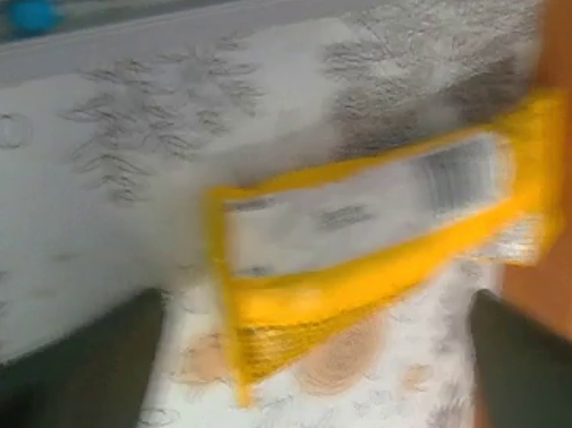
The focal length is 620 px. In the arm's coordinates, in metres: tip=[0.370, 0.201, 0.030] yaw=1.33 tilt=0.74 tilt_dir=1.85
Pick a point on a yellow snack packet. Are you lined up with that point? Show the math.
Yellow snack packet: at (316, 245)
Going straight down, the gripper lands at: (313, 298)
Offset right in the image: about 0.004 m
Offset up in the image: about 0.012 m
Image right, in the arm's axes = (cos(yaw), sin(yaw)) = (cos(1.33), sin(1.33)) = (0.238, 0.971)
Image up, in the arm's axes = (-sin(yaw), cos(yaw)) = (-0.971, 0.238)
Move = offset right * image right + offset up * image up = 0.004 * (0.238, 0.971) + 0.012 * (-0.971, 0.238) = (-0.011, 0.007) m
Goal = tip + move = (0.370, 0.201) + (-0.011, 0.007) = (0.359, 0.208) m
Length of the move = sqrt((-0.011)^2 + 0.007^2) = 0.013 m
Lined up (within 0.02 m)? 0.013 < 0.02, so yes
